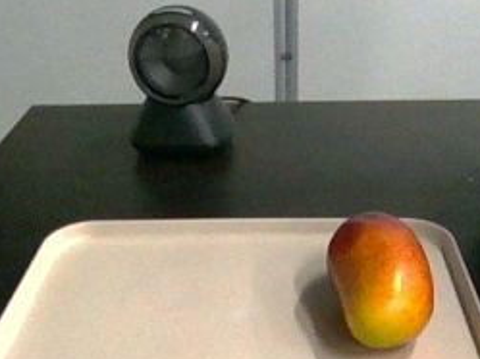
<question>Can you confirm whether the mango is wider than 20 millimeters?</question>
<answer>yes</answer>
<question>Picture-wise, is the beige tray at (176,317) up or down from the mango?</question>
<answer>down</answer>
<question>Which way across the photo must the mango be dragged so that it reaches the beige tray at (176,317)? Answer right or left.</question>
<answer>left</answer>
